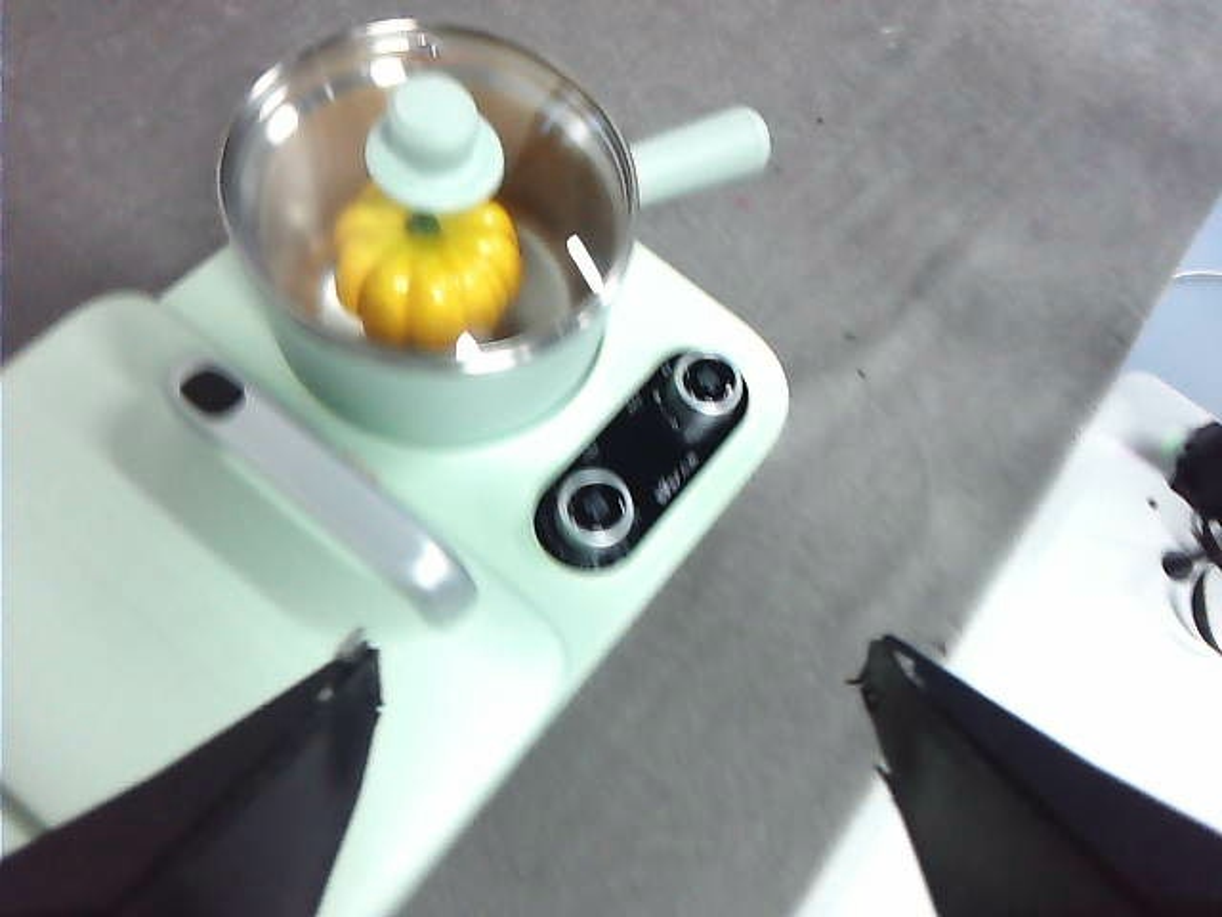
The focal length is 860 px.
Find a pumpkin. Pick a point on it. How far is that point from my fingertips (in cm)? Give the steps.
Where the fingertips would meet: at (632, 667), depth: about 12.3 cm
Pumpkin: at (426, 281), depth: about 35.9 cm
Forward = object depth - fingertip depth = 35.9 - 12.3 = 23.6 cm
Right of the fingertips: about -8.3 cm
Down from the fingertips: about -10.3 cm
Total distance = sqrt(forward^2 + right^2 + down^2) = sqrt(23.6^2 + (-8.3)^2 + (-10.3)^2) = 27.1 cm
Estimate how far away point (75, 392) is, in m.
0.341
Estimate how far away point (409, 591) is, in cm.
30.6
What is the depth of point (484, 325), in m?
0.380
